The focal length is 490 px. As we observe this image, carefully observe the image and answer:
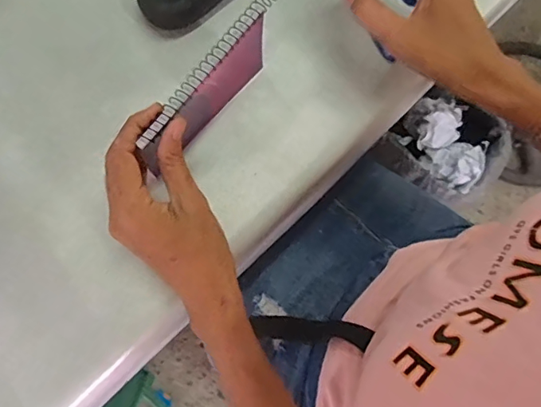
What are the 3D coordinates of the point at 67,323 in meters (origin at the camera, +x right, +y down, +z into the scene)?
(-0.148, 0.087, 0.359)

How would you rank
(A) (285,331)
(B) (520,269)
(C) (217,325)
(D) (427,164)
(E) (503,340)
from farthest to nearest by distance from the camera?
(D) (427,164), (A) (285,331), (C) (217,325), (B) (520,269), (E) (503,340)

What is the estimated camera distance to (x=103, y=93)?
0.39 metres

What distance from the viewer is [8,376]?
13.57 inches

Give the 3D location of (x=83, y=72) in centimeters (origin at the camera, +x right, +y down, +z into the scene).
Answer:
(-15.7, -10.9, 39.3)

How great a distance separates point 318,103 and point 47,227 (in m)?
0.24

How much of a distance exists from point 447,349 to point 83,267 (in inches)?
9.89

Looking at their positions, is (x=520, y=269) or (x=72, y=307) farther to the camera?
(x=72, y=307)

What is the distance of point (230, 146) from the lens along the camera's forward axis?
1.303 feet

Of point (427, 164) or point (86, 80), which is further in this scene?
point (427, 164)

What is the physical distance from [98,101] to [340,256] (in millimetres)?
309

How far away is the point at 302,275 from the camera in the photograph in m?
0.56

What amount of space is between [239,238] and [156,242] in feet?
0.28

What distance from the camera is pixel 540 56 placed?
4.270 ft

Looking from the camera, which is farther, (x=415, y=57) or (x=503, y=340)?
(x=415, y=57)

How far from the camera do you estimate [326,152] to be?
404 millimetres

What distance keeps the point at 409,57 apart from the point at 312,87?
0.09 metres

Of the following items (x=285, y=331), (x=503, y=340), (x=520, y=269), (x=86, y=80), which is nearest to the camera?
(x=503, y=340)

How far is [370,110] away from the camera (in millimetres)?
410

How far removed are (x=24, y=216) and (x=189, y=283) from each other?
14.6cm

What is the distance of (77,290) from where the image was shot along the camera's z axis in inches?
14.28

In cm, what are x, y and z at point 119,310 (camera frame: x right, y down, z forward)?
(-11.2, 7.8, 36.6)

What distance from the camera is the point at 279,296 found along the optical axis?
553 millimetres
